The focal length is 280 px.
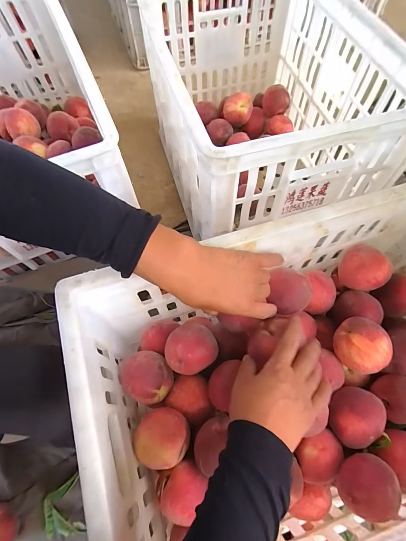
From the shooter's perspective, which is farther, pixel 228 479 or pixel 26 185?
pixel 26 185

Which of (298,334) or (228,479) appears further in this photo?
(298,334)

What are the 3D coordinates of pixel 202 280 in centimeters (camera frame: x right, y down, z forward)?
(0.0, 1.1, 27.3)

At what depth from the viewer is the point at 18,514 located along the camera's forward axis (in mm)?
440

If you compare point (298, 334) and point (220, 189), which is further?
point (220, 189)

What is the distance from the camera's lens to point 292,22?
66.2 cm

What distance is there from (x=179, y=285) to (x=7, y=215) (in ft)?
0.491

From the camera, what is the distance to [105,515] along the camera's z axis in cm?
20.5

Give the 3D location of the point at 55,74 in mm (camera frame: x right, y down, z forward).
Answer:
(-352, -462, 728)

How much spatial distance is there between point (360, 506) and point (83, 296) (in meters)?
0.368

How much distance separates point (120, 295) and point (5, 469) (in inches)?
15.98

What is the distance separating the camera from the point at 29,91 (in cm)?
73.5

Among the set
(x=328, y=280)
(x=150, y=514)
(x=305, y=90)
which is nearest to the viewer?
(x=150, y=514)

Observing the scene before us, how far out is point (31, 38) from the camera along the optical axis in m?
0.703

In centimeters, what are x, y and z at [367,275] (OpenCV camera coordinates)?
(23.4, 0.8, 39.8)

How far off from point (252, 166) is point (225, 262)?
0.482 ft

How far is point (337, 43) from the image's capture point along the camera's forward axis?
546 millimetres

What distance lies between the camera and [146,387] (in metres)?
0.338

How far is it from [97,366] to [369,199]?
0.360 metres

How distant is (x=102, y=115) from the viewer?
1.300ft

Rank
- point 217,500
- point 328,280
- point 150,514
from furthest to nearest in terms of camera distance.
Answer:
point 328,280 → point 150,514 → point 217,500

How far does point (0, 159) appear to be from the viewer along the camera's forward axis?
22.7 cm

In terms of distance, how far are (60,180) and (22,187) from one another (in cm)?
2.8
